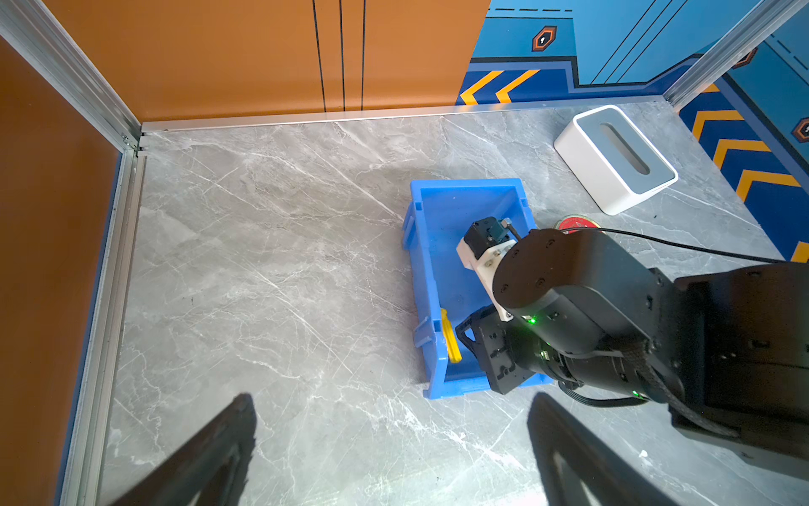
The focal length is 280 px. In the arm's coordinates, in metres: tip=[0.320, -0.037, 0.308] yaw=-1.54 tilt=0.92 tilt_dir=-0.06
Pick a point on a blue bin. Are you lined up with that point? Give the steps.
Blue bin: at (451, 204)
Going straight down, the gripper lands at: (365, 398)
Error right in the picture ~ 0.108 m
Error up in the picture ~ 0.227 m
Picture right, in the arm's axes = (cos(yaw), sin(yaw)) = (cos(-1.54), sin(-1.54)) = (0.031, -1.000)
Picture up, in the arm's axes = (-sin(yaw), cos(yaw)) = (1.000, 0.031)
Move = error right * picture right + error up * picture up = 0.108 * (0.031, -1.000) + 0.227 * (1.000, 0.031) = (0.230, -0.101) m
New position = tip + move = (0.320, -0.037) + (0.230, -0.101) = (0.550, -0.138) m
Distance to move = sqrt(0.230**2 + (-0.101)**2) = 0.251 m
Lined up (within 0.02 m)? 0.251 >= 0.02, so no
